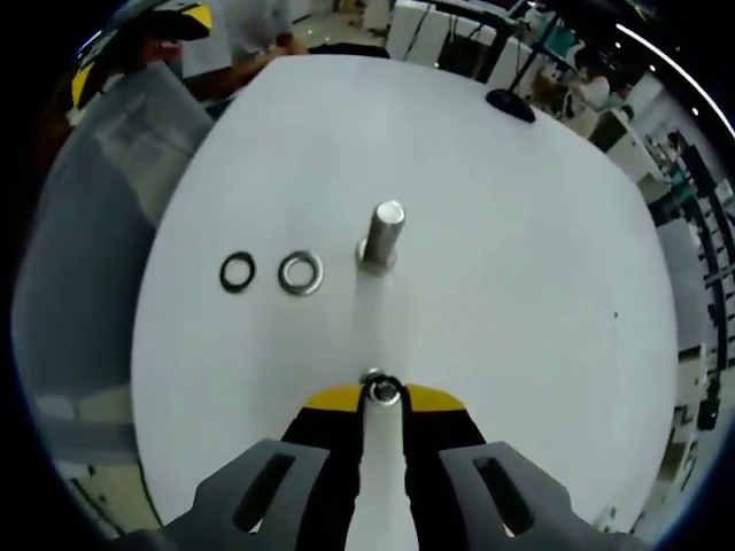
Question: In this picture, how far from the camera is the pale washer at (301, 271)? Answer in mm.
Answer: Roughly 184 mm from the viewpoint.

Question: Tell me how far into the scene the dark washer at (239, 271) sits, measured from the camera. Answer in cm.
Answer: 17.7 cm.

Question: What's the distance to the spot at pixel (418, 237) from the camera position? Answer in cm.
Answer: 20.7 cm.

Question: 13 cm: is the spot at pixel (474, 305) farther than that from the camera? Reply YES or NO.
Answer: YES

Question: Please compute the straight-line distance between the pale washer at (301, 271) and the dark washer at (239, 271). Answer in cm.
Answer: Looks like 5.4 cm.

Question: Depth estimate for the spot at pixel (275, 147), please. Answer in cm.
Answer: The depth is 22.2 cm.

